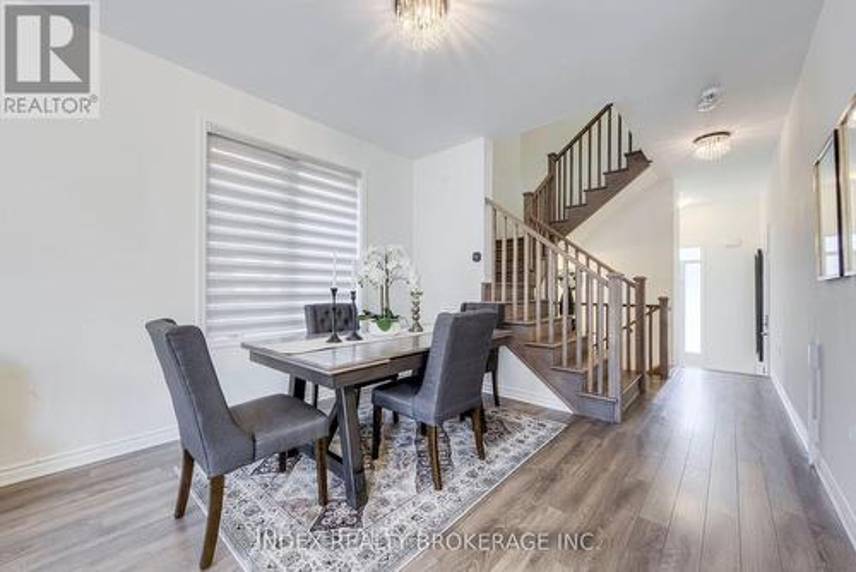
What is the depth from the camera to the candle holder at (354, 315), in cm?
249.4
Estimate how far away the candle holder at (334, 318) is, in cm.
235.1
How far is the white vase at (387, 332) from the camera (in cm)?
274.2
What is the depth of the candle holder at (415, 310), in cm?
290.0
